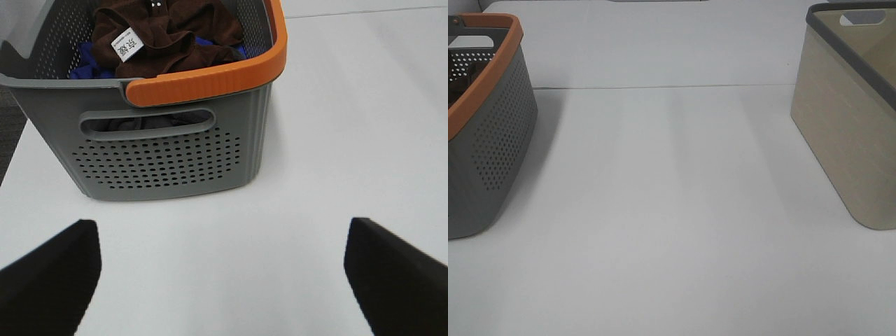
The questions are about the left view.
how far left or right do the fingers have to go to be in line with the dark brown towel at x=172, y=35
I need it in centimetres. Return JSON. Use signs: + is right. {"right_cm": -5.9}
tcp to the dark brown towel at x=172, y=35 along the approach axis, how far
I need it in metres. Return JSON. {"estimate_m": 0.361}
